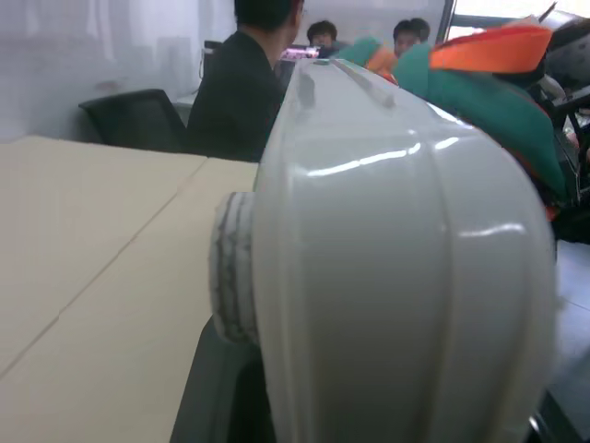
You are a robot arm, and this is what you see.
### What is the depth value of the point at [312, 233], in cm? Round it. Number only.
5

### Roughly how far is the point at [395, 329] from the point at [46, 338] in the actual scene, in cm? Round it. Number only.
36

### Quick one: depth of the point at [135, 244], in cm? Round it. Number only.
45

